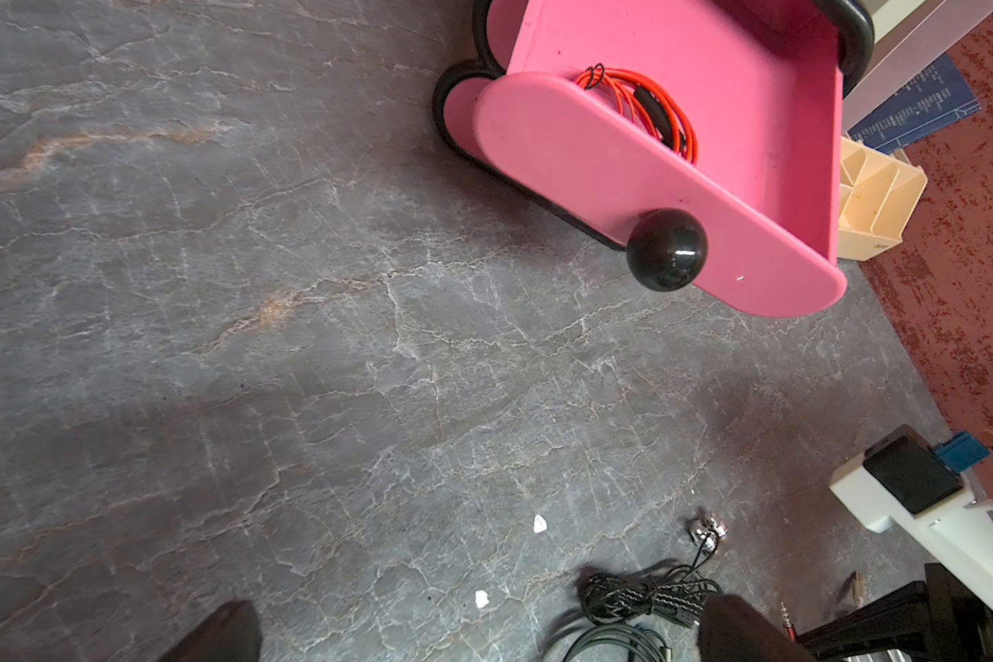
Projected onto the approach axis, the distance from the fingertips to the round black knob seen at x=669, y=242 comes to 4.5 inches.
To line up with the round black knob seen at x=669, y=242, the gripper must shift right.
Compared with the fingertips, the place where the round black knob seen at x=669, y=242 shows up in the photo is higher.
